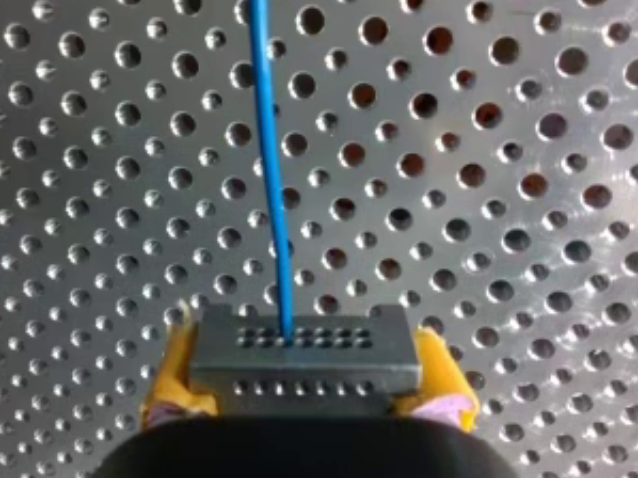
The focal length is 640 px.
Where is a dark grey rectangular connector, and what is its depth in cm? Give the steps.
Position in the image: (338, 372)
Edge pixels: (193, 360), (417, 360)
Size in pixels = 417 - 193 = 224 px
True size ≈ 3.9 cm
Distance = focal length · true size / size in pixels = 640 · 3.9 / 224 = 11.1 cm
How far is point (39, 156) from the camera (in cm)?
24.0
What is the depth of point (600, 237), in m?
0.22
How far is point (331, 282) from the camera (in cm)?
24.1
